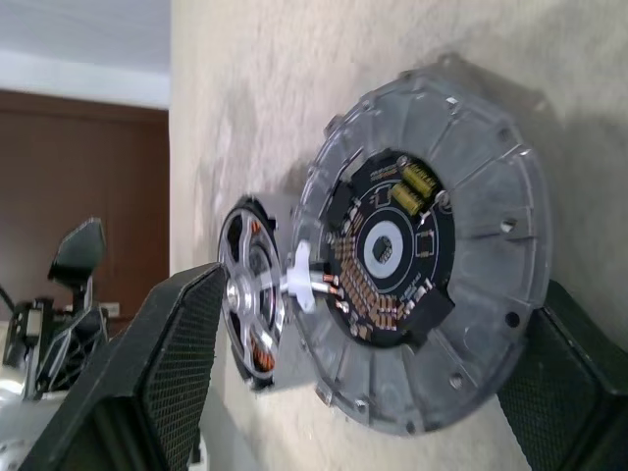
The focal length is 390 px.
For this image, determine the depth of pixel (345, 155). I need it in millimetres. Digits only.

118

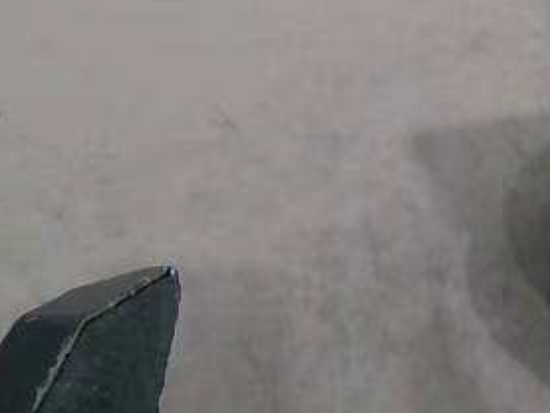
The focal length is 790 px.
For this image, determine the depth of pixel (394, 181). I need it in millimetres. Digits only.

251

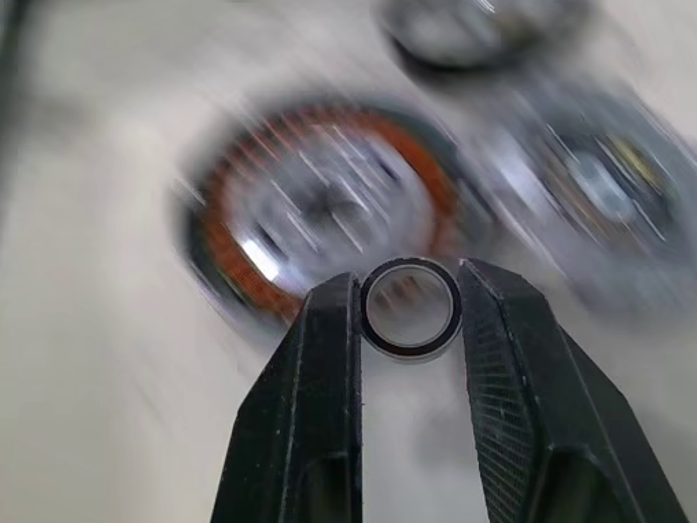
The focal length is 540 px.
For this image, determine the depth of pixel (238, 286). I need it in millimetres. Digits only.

157

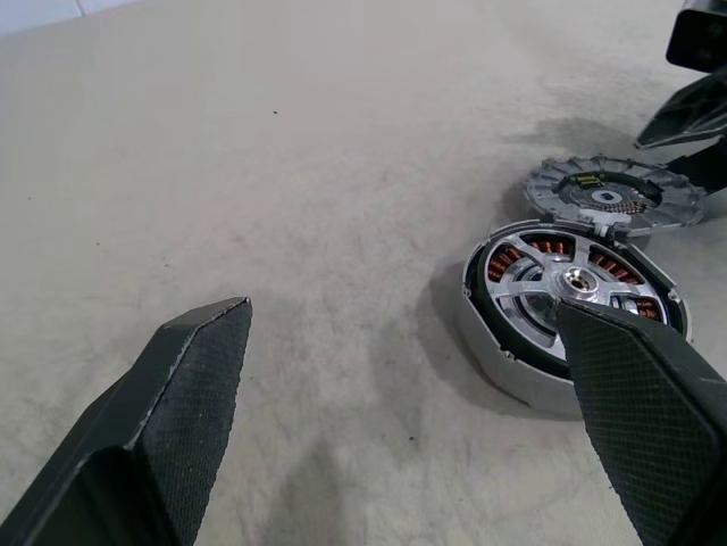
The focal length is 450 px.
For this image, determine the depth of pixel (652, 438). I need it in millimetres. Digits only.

69

